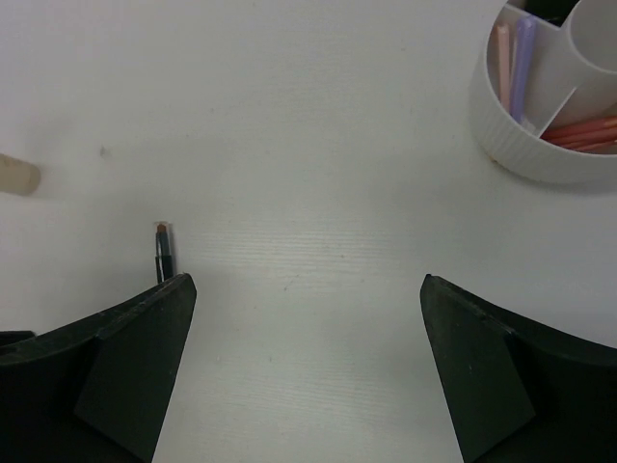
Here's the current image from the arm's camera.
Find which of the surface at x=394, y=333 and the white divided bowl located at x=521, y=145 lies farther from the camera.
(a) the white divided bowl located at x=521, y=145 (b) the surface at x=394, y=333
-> (b) the surface at x=394, y=333
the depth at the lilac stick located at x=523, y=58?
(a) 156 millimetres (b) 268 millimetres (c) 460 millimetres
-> (b) 268 millimetres
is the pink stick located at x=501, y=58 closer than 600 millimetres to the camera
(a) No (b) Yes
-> (b) Yes
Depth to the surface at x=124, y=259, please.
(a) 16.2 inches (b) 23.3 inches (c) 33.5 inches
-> (a) 16.2 inches
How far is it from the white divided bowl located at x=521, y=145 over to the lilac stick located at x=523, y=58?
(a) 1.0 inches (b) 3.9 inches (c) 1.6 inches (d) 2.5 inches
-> (d) 2.5 inches
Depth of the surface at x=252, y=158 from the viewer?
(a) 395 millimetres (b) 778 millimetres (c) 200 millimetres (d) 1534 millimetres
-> (a) 395 millimetres
